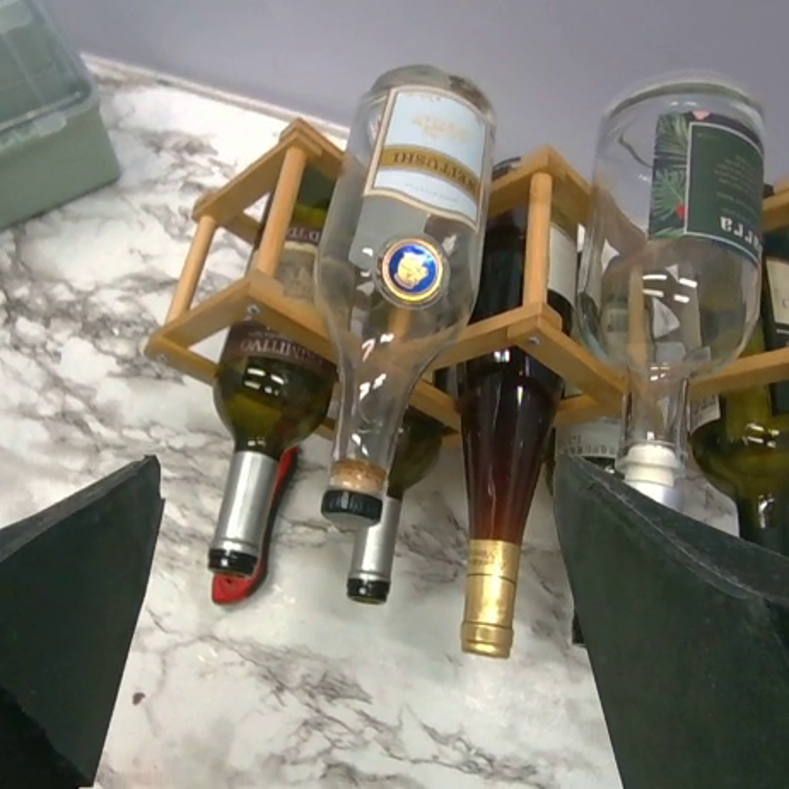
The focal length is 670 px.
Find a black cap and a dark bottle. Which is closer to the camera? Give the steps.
Black cap: at (350, 508), depth ≈ 30.0 cm
Dark bottle: at (760, 439), depth ≈ 38.4 cm
Compare the depths: 30.0 < 38.4
Closer: black cap
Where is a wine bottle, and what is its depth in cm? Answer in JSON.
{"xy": [275, 386], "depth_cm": 39.7}
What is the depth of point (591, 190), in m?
0.40
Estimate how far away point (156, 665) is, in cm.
49.8
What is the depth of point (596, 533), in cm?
11.8
